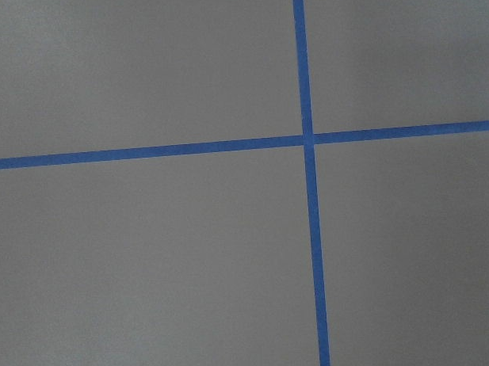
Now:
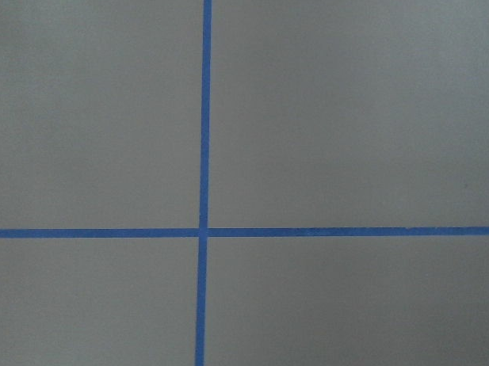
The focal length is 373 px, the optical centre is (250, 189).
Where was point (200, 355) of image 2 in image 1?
[317, 278]
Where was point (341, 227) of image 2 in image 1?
[473, 121]
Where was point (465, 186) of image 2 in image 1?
out of view
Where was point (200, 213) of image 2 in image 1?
[304, 117]
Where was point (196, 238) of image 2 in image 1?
[301, 146]
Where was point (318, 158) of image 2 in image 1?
[441, 38]
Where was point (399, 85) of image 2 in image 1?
out of view
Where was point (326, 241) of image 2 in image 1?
[456, 138]
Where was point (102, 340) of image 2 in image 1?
[205, 269]
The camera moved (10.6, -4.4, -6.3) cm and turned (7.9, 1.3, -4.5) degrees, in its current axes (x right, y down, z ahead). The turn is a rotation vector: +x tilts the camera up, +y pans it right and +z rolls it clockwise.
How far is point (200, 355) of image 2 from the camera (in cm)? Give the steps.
Same point in image 1: (317, 278)
Lens distortion: small
Without the rotation = (317, 278) rotated by (-7.9, -1.3, 4.5) degrees = (302, 339)
Disparity in x = 302 - 200 = 102 px
Pixels from centre = 302 - 250 = 52 px
Depth = (focal length × move right - pixels from centre × move ahead) / disparity = (373 × 10.6 - 52 × (-6.3)) / 102 = (3953.8 - (-327.6)) / 102 = 4281.4 / 102 = 42.0 cm
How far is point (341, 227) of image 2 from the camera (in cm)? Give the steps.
Same point in image 1: (473, 121)
Lens distortion: small
Without the rotation = (473, 121) rotated by (-7.9, -1.3, 4.5) degrees = (462, 190)
Disparity in x = 462 - 341 = 121 px
Pixels from centre = 462 - 250 = 212 px
Depth = (focal length × move right - pixels from centre × move ahead) / disparity = (373 × 10.6 - 212 × (-6.3)) / 121 = (3953.8 - (-1335.6)) / 121 = 5289.4 / 121 = 43.7 cm
